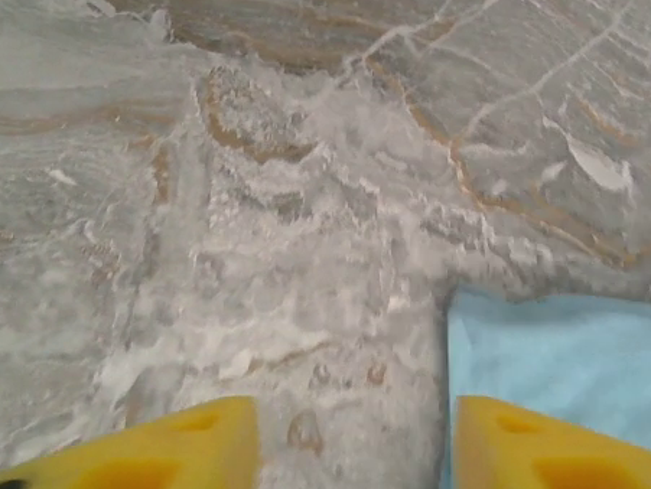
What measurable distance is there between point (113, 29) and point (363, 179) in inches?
4.79

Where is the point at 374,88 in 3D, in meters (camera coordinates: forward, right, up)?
(0.228, 0.020, 0.064)

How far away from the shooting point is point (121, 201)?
8.86 inches

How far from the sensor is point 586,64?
0.748 ft

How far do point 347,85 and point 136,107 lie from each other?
0.086m

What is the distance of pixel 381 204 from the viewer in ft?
0.730

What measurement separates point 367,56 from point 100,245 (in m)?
0.131

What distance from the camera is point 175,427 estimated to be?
0.265 feet

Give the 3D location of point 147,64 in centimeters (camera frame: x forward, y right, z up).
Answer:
(23.2, -7.3, 7.4)

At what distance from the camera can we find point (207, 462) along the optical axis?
0.070 m

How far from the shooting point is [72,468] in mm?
70

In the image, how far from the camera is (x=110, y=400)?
0.709 feet

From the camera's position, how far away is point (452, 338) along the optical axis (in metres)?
0.216

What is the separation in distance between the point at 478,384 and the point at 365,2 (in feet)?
0.529

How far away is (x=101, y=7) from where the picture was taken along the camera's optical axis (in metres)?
0.235

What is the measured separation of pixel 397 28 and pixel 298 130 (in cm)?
6.1

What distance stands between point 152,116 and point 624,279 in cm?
19.8

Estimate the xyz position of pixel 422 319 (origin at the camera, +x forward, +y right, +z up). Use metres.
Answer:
(0.217, 0.037, -0.028)
